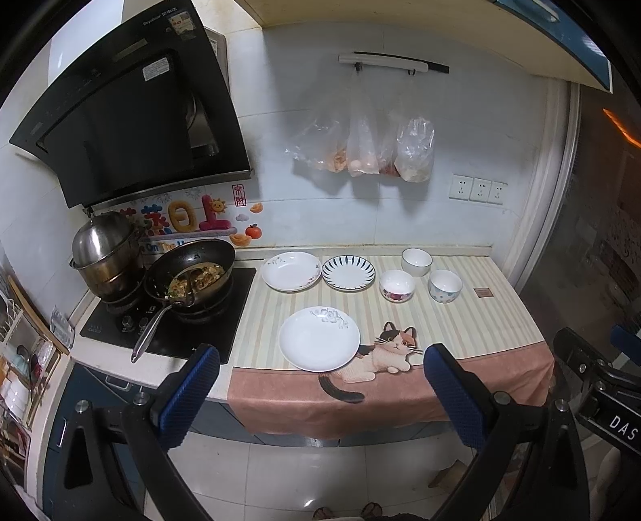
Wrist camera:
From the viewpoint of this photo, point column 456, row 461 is 75.8 centimeters away.
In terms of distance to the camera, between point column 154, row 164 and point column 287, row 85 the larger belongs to point column 287, row 85.
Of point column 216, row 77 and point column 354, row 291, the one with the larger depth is point column 354, row 291.
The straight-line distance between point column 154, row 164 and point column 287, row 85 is 43.0 centimeters.
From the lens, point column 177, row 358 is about 58.0 centimeters away.
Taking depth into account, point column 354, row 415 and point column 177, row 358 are 50.9 centimeters apart.
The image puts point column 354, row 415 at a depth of 51.5 centimeters.
